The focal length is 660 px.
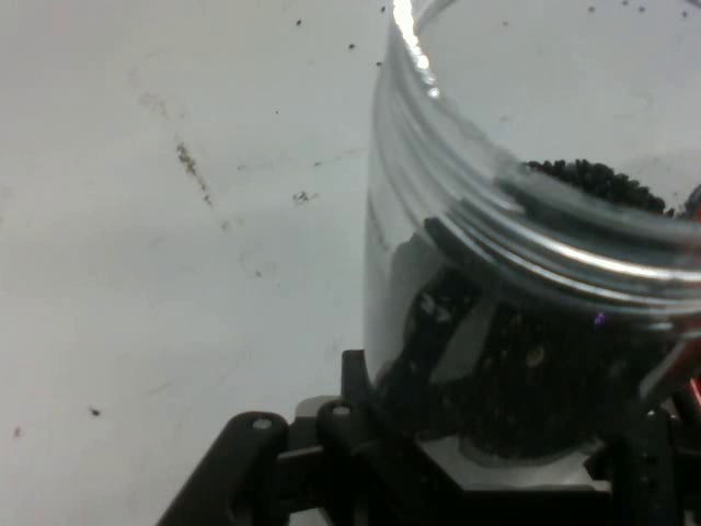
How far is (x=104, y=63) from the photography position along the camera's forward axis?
1.137 ft

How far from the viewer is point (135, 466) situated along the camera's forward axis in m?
0.256

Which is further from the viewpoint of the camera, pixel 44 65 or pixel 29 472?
pixel 44 65

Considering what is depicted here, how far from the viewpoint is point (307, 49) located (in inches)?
13.44

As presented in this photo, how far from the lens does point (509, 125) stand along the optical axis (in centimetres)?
31.2

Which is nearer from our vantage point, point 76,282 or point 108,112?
point 76,282

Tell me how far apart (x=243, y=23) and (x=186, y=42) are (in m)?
0.031

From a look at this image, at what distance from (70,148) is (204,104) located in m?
0.068

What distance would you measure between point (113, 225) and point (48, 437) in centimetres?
9.6

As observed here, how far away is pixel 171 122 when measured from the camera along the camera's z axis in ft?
1.074

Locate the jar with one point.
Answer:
(526, 274)

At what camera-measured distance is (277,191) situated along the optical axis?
0.306 m

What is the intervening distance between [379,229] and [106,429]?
5.39 inches

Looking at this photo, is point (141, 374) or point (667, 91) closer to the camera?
point (141, 374)

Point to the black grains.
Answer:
(597, 181)

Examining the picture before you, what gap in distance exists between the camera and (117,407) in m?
0.267

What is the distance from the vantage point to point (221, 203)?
1.002ft

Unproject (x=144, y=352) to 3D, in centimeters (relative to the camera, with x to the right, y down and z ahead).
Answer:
(-8.6, 3.7, 27.6)

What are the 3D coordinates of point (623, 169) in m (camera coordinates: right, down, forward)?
(0.121, -0.041, 0.297)
